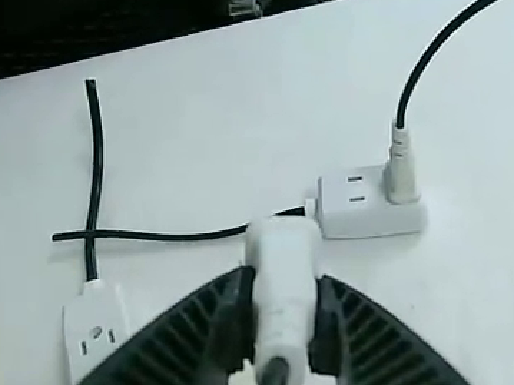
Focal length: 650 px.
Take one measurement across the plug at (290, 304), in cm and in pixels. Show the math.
Real size: about 1.2 cm
Endpoints: (253, 302), (316, 307)
Apparent size = sqrt((316 - 253)^2 + (307 - 302)^2) = 63 px
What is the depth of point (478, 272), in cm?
27.8
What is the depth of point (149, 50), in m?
0.422
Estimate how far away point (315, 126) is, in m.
0.350
